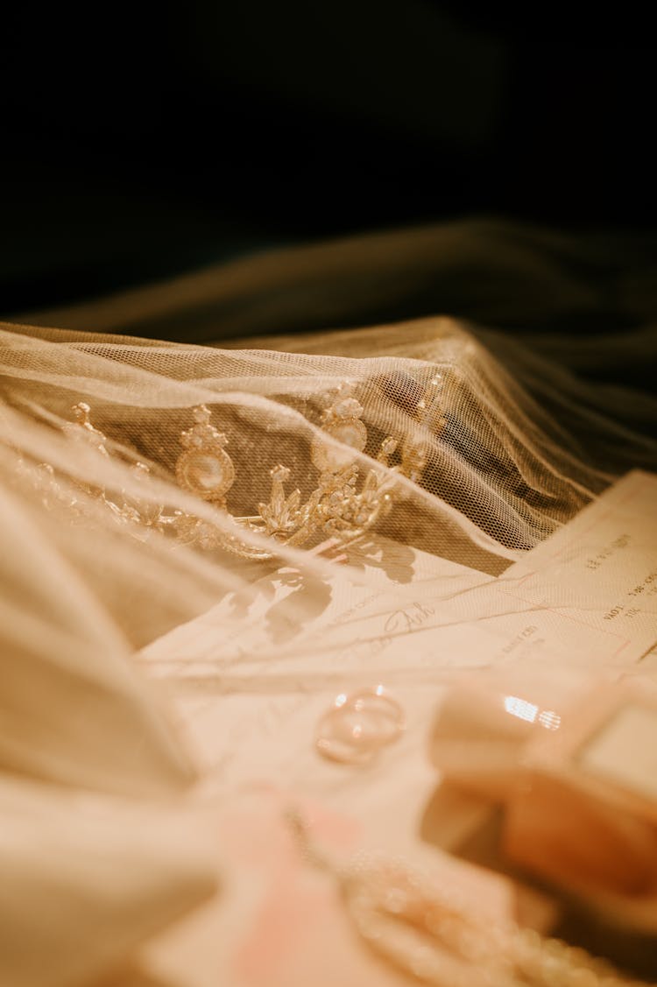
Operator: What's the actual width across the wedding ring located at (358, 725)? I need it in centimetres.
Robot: 2.0 centimetres
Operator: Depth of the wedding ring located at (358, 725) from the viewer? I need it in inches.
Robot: 9.7 inches
